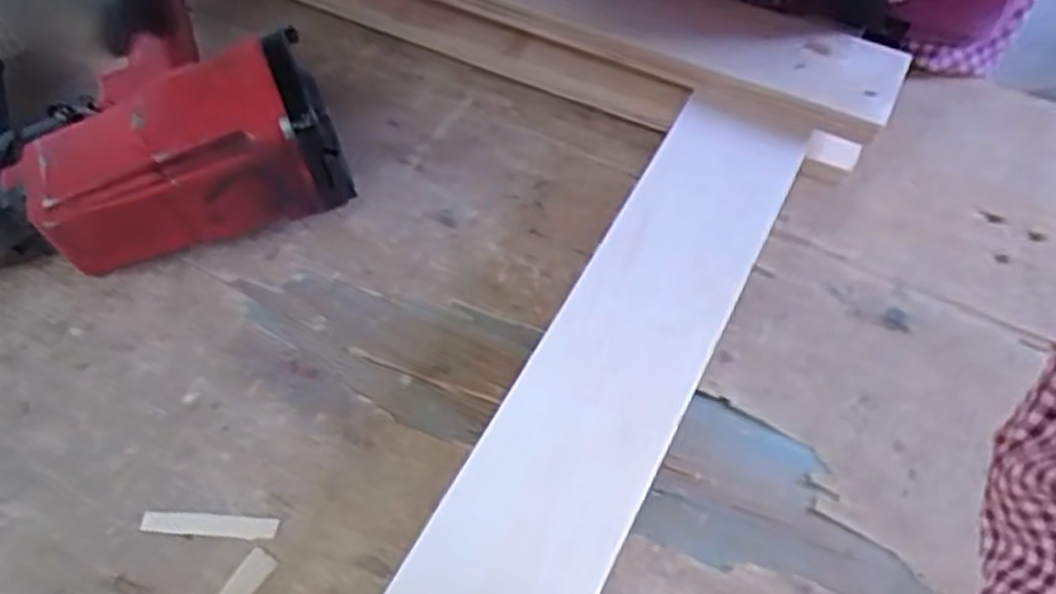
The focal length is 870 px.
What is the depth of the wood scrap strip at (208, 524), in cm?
39.1
